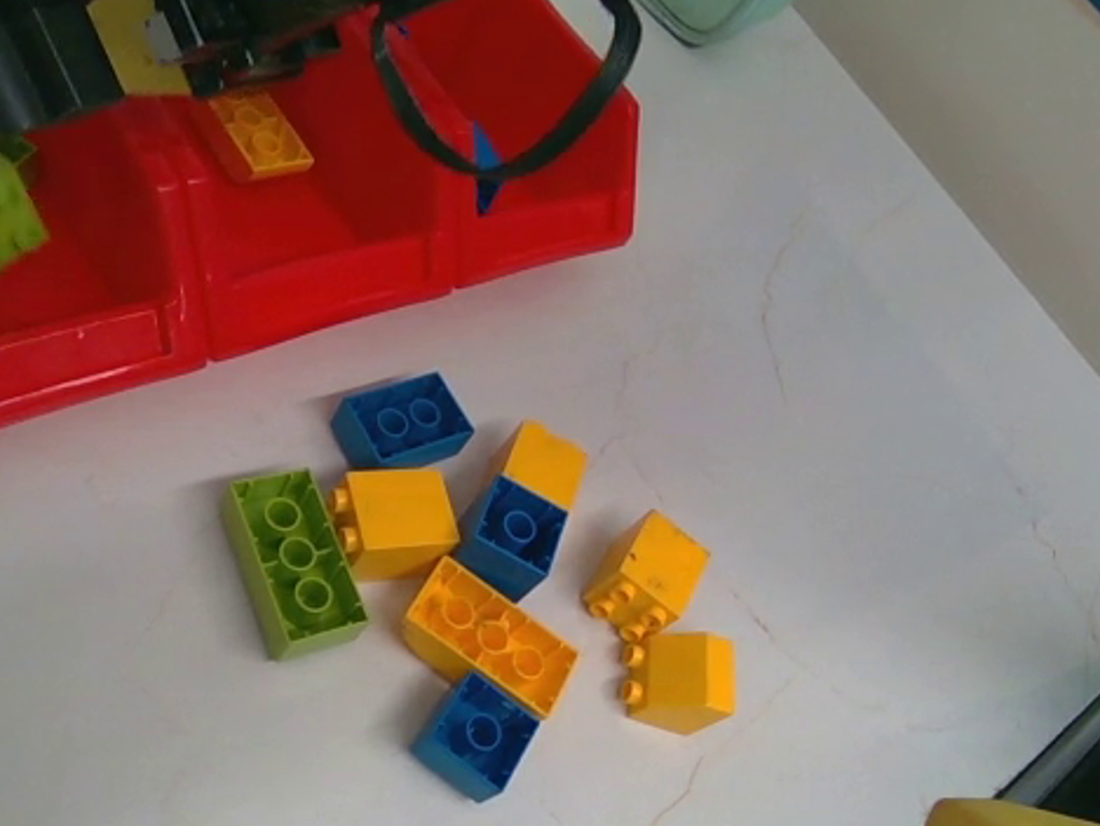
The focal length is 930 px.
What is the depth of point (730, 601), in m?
0.423
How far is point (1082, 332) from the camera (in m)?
0.718
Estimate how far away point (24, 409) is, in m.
0.303
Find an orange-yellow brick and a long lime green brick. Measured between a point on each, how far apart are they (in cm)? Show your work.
Orange-yellow brick: at (395, 519), depth ≈ 33.7 cm
Long lime green brick: at (296, 562), depth ≈ 33.2 cm
Difference in the image plane ≈ 3.8 cm
Depth difference = 33.7 - 33.2 = 0.5 cm
Distance = √(difference in the image plane² + depth difference²) = √(3.8² + 0.5²) = 3.8 cm
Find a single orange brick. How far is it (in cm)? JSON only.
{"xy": [259, 134], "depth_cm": 41.0}
